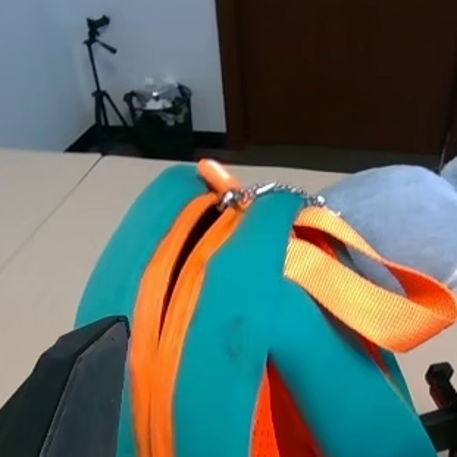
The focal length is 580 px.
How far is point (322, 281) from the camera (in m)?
0.219
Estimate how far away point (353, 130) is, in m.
2.315
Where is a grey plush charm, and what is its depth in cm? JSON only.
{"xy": [418, 216], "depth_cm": 26.9}
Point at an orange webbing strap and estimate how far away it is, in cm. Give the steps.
Position in the image: (397, 321)
Opposite edges: (293, 238), (436, 332)
Size in pixels = √((436 - 293)² + (332 - 238)²) = 171 px
True size ≈ 6.5 cm
Distance = focal length × true size / size in pixels = 580 × 6.5 / 171 = 22.0 cm
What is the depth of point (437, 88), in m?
2.122
